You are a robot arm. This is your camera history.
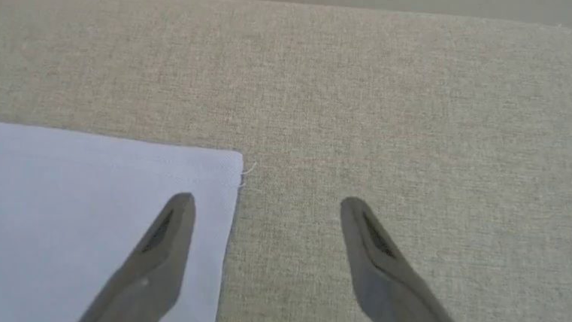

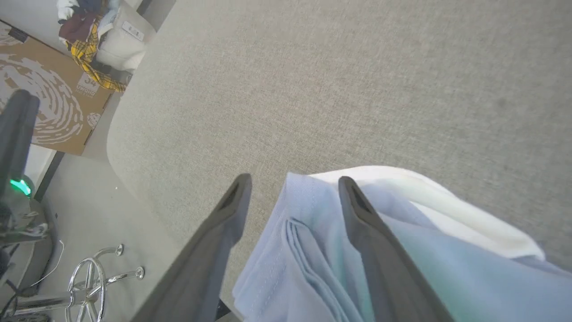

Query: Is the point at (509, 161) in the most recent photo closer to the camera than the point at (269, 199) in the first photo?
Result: yep
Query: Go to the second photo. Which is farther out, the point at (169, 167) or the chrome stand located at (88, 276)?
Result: the chrome stand located at (88, 276)
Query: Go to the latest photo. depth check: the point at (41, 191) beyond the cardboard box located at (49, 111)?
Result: yep
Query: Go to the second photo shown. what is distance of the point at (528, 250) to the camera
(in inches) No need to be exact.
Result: roughly 4 inches
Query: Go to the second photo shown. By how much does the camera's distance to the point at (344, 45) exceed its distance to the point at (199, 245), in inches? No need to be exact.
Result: roughly 5 inches
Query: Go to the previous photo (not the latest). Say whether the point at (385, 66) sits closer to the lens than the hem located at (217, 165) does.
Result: nope
